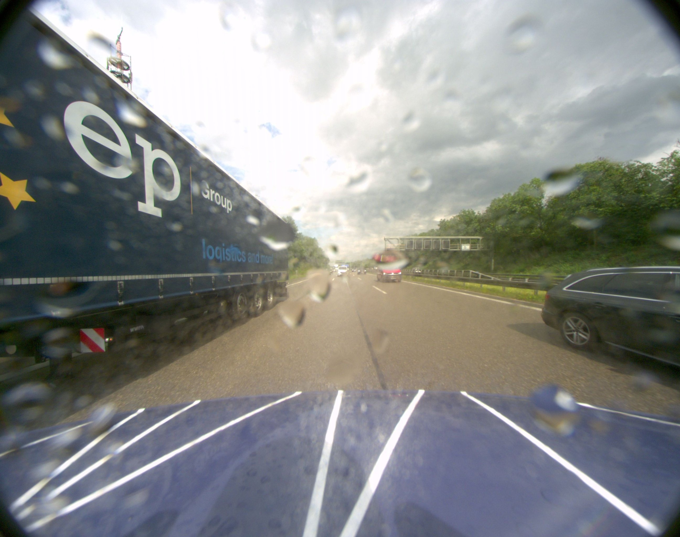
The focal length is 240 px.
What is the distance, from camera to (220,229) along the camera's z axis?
5512 mm

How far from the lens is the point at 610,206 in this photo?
119 feet

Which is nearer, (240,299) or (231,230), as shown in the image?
(231,230)

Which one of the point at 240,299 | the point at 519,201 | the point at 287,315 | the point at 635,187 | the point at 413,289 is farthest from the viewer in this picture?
the point at 519,201

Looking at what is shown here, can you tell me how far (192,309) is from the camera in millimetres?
5294

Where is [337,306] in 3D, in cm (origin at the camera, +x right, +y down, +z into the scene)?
(-17, 156, 1045)

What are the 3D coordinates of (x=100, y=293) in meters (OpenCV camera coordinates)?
(-2.78, 0.25, 2.75)

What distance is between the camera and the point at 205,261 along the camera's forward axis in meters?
4.80

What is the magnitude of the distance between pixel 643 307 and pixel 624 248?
143ft

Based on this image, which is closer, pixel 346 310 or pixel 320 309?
pixel 346 310

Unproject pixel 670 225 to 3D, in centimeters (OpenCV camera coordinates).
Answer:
(3610, -504, 2621)

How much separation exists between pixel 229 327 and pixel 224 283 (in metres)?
2.16

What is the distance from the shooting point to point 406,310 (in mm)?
8975

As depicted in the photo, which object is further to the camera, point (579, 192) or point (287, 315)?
point (579, 192)

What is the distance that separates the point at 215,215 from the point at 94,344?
10.8 ft

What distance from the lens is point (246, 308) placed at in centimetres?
706

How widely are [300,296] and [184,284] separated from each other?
10325 mm

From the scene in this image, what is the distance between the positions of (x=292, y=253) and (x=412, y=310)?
71468mm

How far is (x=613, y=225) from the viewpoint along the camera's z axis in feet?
121

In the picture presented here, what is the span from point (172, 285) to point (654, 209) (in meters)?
49.0

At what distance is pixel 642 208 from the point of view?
29.6m

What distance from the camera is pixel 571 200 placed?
36.3m

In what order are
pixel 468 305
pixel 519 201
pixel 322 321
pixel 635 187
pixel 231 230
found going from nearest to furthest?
1. pixel 231 230
2. pixel 322 321
3. pixel 468 305
4. pixel 635 187
5. pixel 519 201
